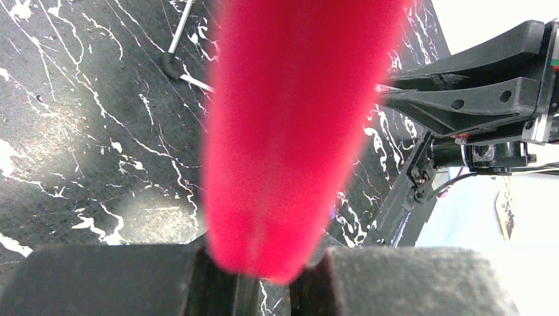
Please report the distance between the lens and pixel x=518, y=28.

185 millimetres

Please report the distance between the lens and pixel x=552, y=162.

410 millimetres

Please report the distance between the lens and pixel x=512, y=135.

204 millimetres

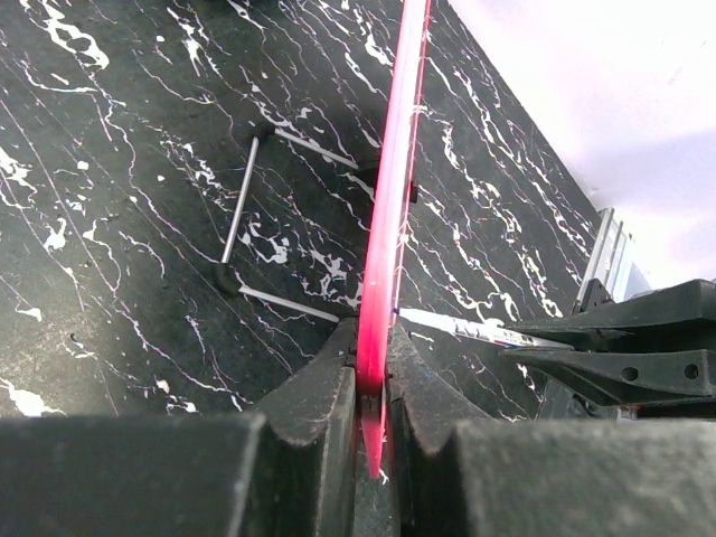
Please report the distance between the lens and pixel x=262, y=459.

37 millimetres

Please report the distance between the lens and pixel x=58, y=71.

331 millimetres

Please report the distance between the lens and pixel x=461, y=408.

81 millimetres

